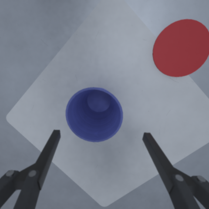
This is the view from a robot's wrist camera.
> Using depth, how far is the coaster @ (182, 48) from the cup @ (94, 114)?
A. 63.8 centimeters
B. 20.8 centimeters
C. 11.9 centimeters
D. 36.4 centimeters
B
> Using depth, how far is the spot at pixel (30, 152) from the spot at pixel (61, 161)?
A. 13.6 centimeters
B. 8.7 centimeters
B
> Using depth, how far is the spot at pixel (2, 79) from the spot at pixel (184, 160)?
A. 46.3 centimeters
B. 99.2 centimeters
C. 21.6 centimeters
A
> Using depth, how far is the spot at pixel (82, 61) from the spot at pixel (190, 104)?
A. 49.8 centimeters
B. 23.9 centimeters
B
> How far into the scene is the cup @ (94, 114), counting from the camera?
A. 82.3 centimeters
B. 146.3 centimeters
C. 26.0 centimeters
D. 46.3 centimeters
C
